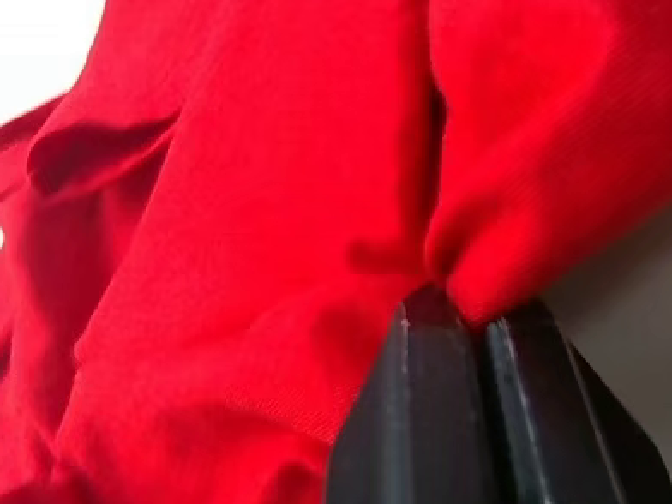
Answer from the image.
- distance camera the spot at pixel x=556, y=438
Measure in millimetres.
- approximately 61 millimetres
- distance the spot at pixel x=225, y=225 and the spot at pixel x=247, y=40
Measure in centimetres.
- approximately 3.5 centimetres
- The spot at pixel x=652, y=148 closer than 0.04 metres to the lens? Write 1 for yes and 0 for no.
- 0
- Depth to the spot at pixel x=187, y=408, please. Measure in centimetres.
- approximately 12.1 centimetres
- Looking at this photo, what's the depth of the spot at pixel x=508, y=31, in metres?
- approximately 0.080 metres
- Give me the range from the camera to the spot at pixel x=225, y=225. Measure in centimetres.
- approximately 12.8 centimetres
